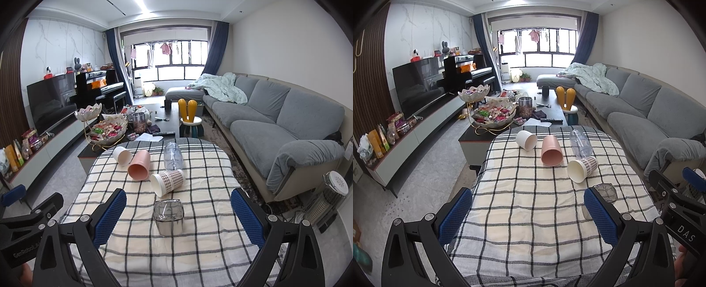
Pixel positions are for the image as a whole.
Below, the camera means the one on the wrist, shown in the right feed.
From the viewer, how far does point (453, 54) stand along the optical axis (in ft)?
5.81

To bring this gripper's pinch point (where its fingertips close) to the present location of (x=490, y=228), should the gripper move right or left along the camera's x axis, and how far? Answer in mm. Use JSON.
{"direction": "left", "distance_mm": 95}

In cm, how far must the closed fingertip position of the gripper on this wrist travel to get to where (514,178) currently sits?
30.9

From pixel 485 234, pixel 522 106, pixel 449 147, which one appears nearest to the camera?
pixel 485 234

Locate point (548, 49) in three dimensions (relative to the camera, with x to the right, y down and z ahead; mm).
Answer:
(695, -3468, 3721)

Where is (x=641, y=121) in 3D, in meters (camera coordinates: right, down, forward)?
(1.103, -0.280, 0.957)

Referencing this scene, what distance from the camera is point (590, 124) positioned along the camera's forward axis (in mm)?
1742

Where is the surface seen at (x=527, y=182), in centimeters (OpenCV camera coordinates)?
(-0.1, 10.3, 41.8)

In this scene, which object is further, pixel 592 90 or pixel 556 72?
pixel 556 72

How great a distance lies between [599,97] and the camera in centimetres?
144.0

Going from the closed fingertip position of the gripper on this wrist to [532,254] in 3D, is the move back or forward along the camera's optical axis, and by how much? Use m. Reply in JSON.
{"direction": "forward", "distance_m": 0.110}

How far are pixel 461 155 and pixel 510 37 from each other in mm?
4205

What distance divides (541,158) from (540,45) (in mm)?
4806

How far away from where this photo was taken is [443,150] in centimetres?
139.6

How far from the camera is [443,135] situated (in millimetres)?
1660

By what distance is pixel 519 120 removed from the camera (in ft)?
3.07

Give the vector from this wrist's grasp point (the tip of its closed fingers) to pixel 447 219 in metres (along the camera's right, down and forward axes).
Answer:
(-0.049, 0.008, -0.066)

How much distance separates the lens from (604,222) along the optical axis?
0.07m

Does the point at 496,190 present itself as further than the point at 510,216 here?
Yes

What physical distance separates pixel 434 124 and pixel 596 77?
105.85 inches

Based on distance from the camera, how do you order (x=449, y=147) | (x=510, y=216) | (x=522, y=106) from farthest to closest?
(x=449, y=147) > (x=522, y=106) > (x=510, y=216)

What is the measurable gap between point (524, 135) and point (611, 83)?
2.15 metres

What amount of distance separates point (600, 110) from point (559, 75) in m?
1.78

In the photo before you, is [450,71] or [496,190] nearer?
[496,190]

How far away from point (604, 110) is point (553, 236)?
1368mm

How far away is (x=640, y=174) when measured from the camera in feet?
2.29

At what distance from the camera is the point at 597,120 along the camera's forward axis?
4.833 ft
